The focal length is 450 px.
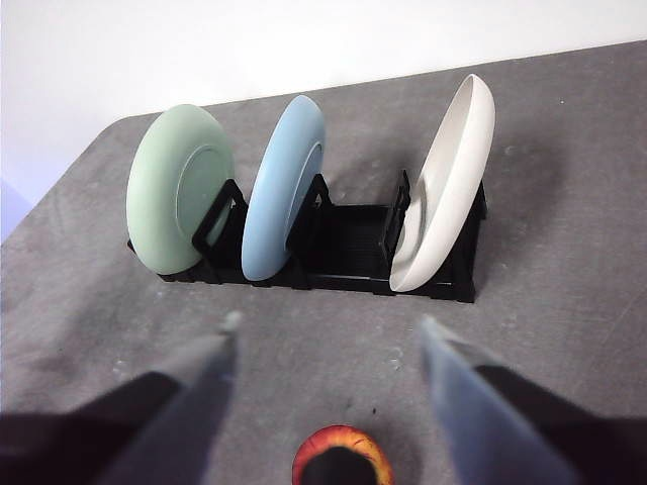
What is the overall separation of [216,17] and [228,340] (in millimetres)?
771

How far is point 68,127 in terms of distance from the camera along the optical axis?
3.543ft

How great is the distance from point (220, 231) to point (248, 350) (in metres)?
0.17

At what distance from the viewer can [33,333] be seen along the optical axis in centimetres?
63.5

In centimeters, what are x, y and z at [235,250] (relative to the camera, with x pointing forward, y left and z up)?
(57.7, 12.2, -1.1)

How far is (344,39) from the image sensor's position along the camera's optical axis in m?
0.72

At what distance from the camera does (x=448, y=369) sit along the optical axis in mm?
109

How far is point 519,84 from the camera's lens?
61.8cm

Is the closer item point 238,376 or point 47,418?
point 47,418

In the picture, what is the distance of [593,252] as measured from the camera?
1.395 feet

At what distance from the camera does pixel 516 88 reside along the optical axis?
2.020 ft

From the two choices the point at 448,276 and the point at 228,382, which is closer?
the point at 228,382

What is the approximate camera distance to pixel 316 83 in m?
0.80

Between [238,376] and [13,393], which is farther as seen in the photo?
[13,393]

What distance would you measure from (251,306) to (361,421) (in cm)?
19.6

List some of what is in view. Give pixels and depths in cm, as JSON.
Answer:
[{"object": "apple", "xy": [343, 458], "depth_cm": 32.4}, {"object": "green plate", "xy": [177, 187], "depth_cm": 48.8}]

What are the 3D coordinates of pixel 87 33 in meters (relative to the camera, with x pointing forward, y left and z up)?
(0.859, 0.459, 0.390)

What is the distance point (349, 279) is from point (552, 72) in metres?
0.40
